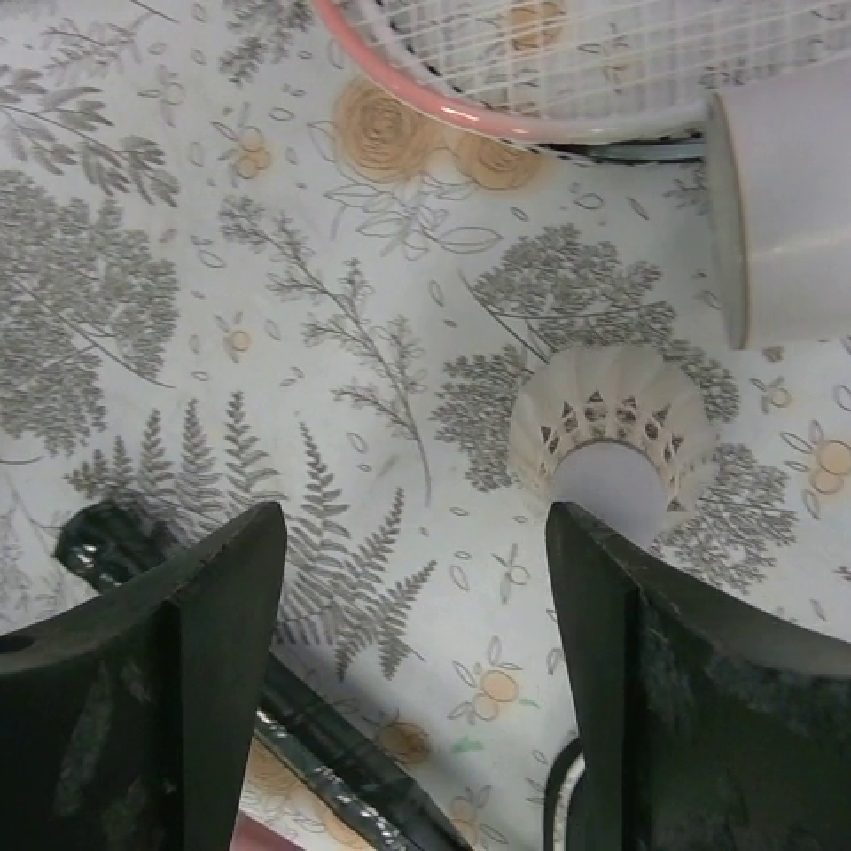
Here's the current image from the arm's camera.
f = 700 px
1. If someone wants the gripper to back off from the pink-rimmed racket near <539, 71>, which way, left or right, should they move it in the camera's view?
Left
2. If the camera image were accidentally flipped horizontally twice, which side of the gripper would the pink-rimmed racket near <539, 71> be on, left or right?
Right
